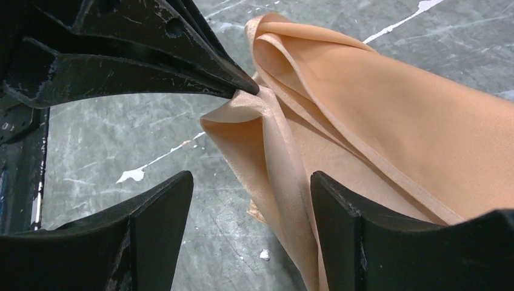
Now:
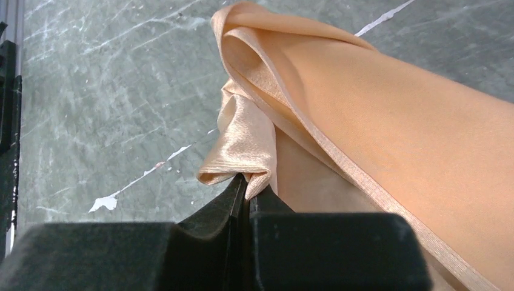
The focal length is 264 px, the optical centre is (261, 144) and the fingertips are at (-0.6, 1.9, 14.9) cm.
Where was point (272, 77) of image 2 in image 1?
[293, 71]
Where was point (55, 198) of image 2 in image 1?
[83, 171]
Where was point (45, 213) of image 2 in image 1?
[73, 184]
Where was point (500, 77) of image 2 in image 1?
[473, 80]
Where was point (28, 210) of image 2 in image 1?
[55, 182]
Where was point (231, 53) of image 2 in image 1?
[260, 54]
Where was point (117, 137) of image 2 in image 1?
[146, 120]
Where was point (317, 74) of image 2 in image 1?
[329, 71]
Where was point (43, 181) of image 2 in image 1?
[72, 156]
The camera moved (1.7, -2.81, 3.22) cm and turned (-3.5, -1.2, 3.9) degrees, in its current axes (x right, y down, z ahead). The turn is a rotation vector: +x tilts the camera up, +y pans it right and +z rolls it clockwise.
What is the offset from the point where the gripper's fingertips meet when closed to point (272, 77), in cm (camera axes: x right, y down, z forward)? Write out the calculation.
In image 1: (293, 71)
Lens distortion: small
Corrected for the turn = (293, 71) rotated by (3.5, 1.2, -3.9) degrees = (294, 51)
Disparity in y = 51 - 77 = -26 px
Pixels from centre = 51 - 144 = -93 px
Depth = (focal length * move down - pixels from centre * move ahead) / disparity = (264 * (-2.81) - (-93) * 3.22) / (-26) = (-741.84 - (-299.46)) / (-26) = -442.38 / (-26) = 17.0 cm
Right of the camera = (x - centre x) * depth / focal length = (272 - 261) * 17.0 / 264 = 0.7 cm
Down from the camera = (y - centre y) * depth / focal length = (77 - 144) * 17.0 / 264 = -4.3 cm
From the fingertips = (right, down, depth) - fingertips = (0.7, -4.3, 17.0) - (-0.6, 1.9, 14.9) = (1.3, -6.2, 2.1) cm
Is that point where the fingertips would close? no
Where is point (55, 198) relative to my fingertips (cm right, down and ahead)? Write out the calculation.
In image 1: (83, 171)
Lens distortion: small
Corrected for the turn = (83, 171) rotated by (3.5, 1.2, -3.9) degrees = (94, 166)
Disparity in x = 94 - 55 = 39 px
Pixels from centre = 94 - 261 = -167 px
Depth = (focal length * move right - pixels from centre * move ahead) / disparity = (264 * 1.7 - (-167) * 3.22) / 39 = (448.8 - (-537.74)) / 39 = 986.54 / 39 = 25.3 cm
Right of the camera ≈ -20.1 cm
Down from the camera ≈ 5.3 cm
From the fingertips = (right, down, depth) - fingertips = (-20.1, 5.3, 25.3) - (-0.6, 1.9, 14.9) = (-19.5, 3.4, 10.4) cm
Is that point where the fingertips would close? no
